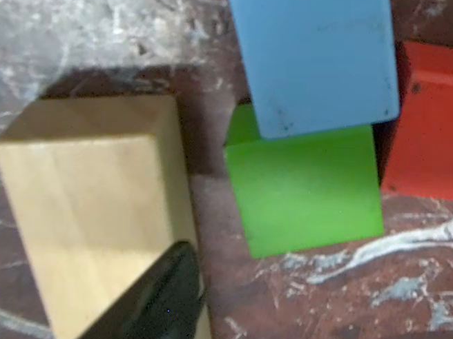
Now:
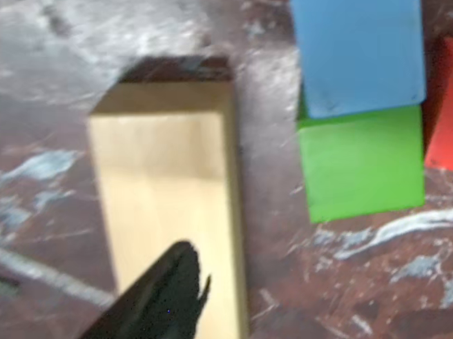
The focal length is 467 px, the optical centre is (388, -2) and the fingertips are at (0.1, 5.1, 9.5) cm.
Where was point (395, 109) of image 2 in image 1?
[362, 127]
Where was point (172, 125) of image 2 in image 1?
[95, 151]
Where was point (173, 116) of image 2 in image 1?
[95, 141]
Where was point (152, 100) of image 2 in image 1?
[77, 120]
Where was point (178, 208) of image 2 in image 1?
[112, 242]
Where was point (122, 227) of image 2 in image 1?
[47, 264]
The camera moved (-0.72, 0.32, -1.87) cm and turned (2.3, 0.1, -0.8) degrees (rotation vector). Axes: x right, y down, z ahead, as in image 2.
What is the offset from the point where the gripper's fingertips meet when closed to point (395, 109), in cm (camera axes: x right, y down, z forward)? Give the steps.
Same point in image 1: (362, 127)
Lens distortion: small
With the camera's turn undone = (362, 127) rotated by (-2.3, -0.1, 0.8) degrees = (359, 147)
Disparity in y = 147 - 109 = 38 px
Pixels from centre = 147 - (-2) = 149 px
Depth = (focal length * move down - pixels from centre * move ahead) / disparity = (467 * 0.32 - 149 * (-1.87)) / 38 = (149.44 - (-278.63)) / 38 = 428.07 / 38 = 11.3 cm
Right of the camera ≈ 0.2 cm
Down from the camera ≈ 2.5 cm
From the fingertips = (right, down, depth) - fingertips = (0.2, 2.5, 11.3) - (0.1, 5.1, 9.5) = (0.1, -2.6, 1.8) cm
Would the fingertips close on that exact spot? no
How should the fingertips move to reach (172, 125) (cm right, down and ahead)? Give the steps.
Same point in image 1: (95, 151)
Lens distortion: small
With the camera's turn undone = (95, 151) rotated by (-2.3, -0.1, 0.8) degrees = (87, 168)
Disparity in x = 87 - 172 = -85 px
Pixels from centre = 87 - 388 = -301 px
Depth = (focal length * move right - pixels from centre * move ahead) / disparity = (467 * (-0.72) - (-301) * (-1.87)) / (-85) = (-336.24 - 562.87) / (-85) = -899.11 / (-85) = 10.6 cm
Right of the camera ≈ -4.9 cm
Down from the camera ≈ 2.7 cm
From the fingertips = (right, down, depth) - fingertips = (-4.9, 2.7, 10.6) - (0.1, 5.1, 9.5) = (-5.0, -2.4, 1.1) cm
Would the fingertips close on that exact spot? no
